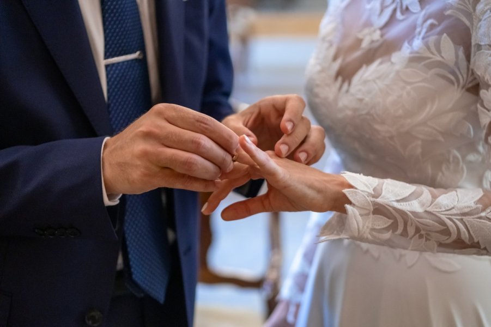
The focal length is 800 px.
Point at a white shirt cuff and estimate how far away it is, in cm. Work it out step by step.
Position in the image: (105, 195)
Endpoints: (102, 141), (110, 205)
Span in the image = sqrt((110 - 102)**2 + (205 - 141)**2) = 64 px
Real span ~ 7.3 cm
Distance from the camera = focal length * real span / span in the image = 800 * 7.3 / 64 = 91.2 cm
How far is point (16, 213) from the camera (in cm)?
87.3
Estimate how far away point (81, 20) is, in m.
0.917
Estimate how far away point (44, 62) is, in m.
0.911
